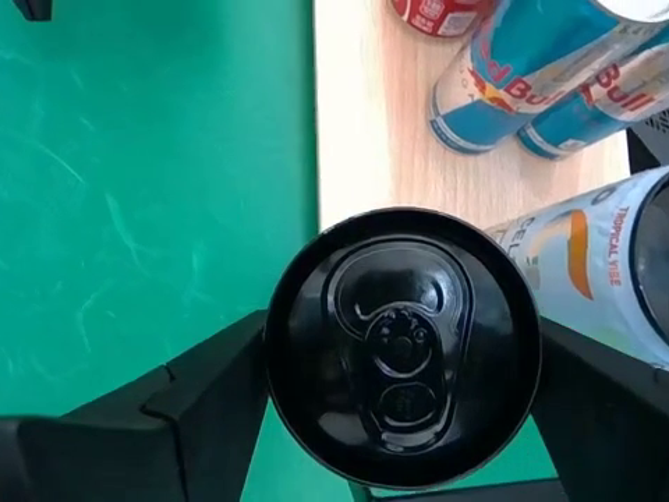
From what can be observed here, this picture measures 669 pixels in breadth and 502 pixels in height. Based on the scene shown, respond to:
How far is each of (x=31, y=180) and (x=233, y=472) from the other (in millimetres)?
277

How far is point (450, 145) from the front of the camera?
268mm

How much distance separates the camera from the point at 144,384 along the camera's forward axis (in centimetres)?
6.9

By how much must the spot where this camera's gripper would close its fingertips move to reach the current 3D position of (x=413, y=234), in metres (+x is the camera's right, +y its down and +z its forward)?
(0.002, -0.022, -0.012)

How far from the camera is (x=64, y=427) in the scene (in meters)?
0.042

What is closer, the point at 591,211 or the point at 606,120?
the point at 591,211

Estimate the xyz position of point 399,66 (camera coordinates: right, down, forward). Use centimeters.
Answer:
(4.0, -11.4, 27.7)

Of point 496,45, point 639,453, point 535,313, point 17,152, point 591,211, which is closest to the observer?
point 639,453

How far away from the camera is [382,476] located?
9.0 cm

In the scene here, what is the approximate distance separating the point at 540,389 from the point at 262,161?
25.3 cm

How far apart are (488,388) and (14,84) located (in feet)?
1.101

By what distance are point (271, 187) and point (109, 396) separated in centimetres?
25.1

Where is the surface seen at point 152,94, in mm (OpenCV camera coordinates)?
(-120, -104, 304)

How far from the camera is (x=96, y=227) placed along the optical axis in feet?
0.946

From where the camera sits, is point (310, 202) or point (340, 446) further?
point (310, 202)

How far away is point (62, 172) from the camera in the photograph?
29.0 cm

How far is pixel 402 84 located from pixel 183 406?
253 mm

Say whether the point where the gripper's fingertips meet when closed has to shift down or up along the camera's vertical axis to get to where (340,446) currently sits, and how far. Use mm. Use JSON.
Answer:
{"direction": "down", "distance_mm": 21}

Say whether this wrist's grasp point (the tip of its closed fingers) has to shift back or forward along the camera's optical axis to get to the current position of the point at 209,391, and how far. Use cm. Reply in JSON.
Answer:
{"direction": "back", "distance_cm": 3.7}

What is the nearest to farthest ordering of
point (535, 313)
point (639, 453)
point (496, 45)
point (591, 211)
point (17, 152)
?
point (639, 453) → point (535, 313) → point (591, 211) → point (496, 45) → point (17, 152)

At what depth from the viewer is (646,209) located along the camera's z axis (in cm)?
11.3

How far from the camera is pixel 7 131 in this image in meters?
0.288

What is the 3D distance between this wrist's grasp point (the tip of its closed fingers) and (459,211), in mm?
180

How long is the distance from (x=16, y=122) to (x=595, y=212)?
0.327 m

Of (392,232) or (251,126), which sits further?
(251,126)

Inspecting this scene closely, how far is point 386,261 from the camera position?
95mm

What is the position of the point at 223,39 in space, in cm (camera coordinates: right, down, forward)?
(-7.6, -14.6, 31.5)
